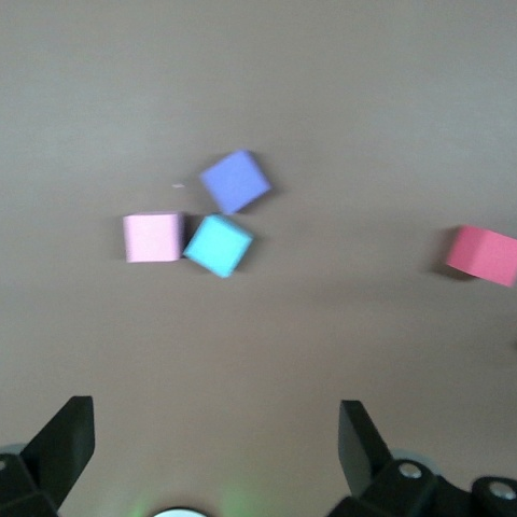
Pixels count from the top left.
If we keep only the pixel columns to the right of the light pink block at (x=152, y=234)'s center, is the purple block at (x=234, y=182)'s center kept?
yes
Measuring sideways from the light pink block at (x=152, y=234), which edge of the frame, right or left, could a ruler reach only in the longest distance?
right
